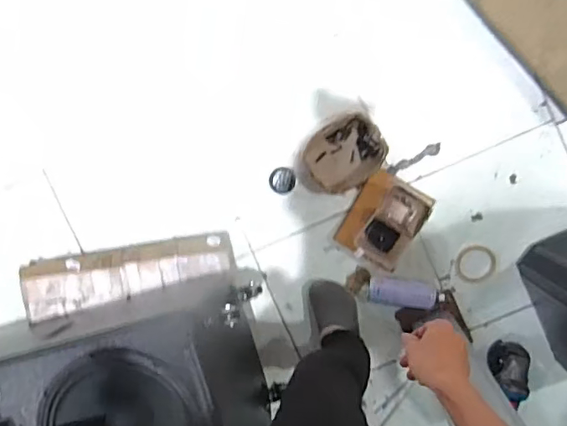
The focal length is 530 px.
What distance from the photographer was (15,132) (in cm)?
134.8

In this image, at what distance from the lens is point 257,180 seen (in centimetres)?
130.1

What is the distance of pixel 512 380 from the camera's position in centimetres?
122.0

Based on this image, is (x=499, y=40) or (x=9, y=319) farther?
(x=9, y=319)

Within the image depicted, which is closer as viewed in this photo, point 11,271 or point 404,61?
point 404,61

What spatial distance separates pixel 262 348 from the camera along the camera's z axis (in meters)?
1.34

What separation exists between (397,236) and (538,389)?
1.823 ft

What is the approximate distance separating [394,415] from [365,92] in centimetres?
79.7

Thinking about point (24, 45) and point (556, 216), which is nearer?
point (556, 216)

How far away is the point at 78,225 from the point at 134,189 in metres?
0.17

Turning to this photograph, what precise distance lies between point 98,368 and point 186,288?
1.047ft

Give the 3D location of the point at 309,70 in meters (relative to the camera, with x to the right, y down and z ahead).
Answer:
(0.063, -0.342, 1.267)

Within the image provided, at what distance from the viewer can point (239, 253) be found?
1322 millimetres

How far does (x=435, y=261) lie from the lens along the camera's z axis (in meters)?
1.27

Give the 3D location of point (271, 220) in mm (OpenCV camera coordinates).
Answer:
(-28, 20, 1303)

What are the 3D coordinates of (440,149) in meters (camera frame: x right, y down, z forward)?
(0.373, -0.151, 1.243)

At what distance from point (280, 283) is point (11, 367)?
60.3 centimetres

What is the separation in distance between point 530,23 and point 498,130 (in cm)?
24.1

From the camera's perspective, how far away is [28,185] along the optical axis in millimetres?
1360

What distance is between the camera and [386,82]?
3.992 feet

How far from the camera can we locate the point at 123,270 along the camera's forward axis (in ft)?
4.11
